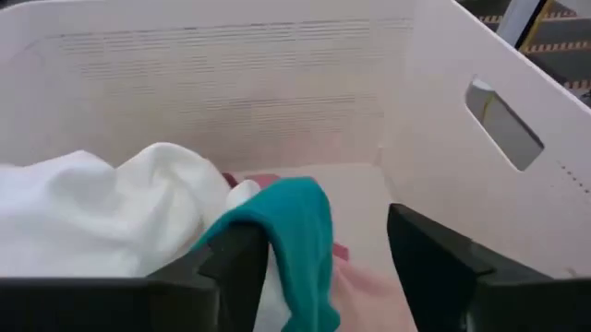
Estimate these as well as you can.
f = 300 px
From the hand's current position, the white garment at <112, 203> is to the left.
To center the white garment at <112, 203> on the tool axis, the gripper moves 11.6 centimeters left and 2.2 centimeters down.
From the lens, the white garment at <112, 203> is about 16.7 centimeters away.
